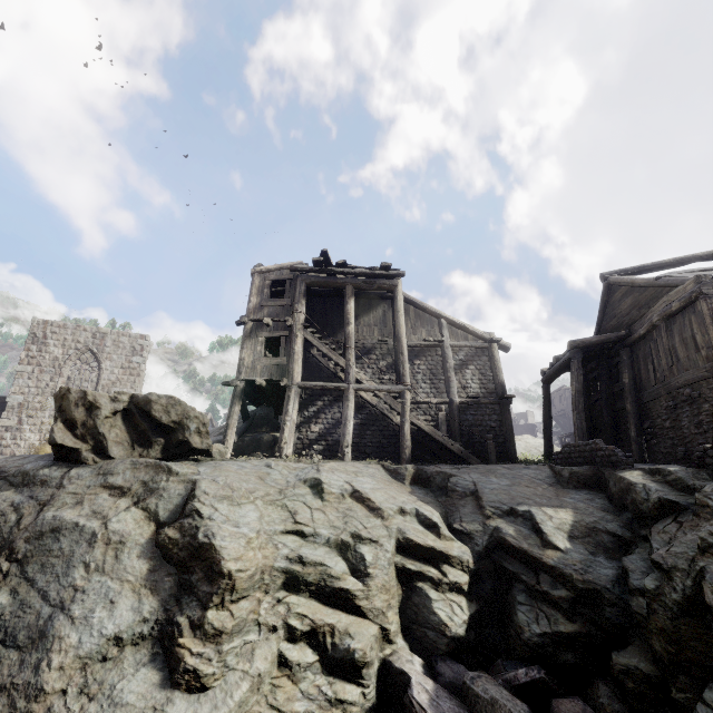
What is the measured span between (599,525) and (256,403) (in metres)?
14.6

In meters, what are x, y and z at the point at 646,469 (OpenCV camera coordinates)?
(7.47, 2.91, 9.18)

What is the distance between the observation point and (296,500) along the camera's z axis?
30.1 feet

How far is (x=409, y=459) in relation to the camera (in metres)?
13.9

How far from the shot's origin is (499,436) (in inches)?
653

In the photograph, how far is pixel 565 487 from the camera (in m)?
10.4

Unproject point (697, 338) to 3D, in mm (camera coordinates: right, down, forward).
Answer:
(10476, -564, 10938)

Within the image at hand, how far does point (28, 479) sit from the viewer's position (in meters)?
9.17

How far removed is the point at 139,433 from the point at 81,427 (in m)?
1.39

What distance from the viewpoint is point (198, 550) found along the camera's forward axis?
7105mm

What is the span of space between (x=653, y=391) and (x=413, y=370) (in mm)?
9247

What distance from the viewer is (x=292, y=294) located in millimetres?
16375

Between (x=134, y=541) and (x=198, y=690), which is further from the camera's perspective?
(x=134, y=541)

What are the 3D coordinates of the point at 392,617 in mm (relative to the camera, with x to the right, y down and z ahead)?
(820, 5920, 8078)

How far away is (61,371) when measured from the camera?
2094 cm

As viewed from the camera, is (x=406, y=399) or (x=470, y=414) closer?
(x=406, y=399)

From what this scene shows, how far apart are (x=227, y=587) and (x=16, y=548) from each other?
508 cm

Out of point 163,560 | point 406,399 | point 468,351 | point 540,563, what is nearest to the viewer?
point 163,560

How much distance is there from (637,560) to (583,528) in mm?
1355

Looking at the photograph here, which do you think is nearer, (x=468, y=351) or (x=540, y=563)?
(x=540, y=563)

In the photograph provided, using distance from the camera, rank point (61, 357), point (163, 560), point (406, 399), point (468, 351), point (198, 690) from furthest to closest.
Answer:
point (61, 357) → point (468, 351) → point (406, 399) → point (163, 560) → point (198, 690)

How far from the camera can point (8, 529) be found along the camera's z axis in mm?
8219

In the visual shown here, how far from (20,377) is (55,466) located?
1551 centimetres
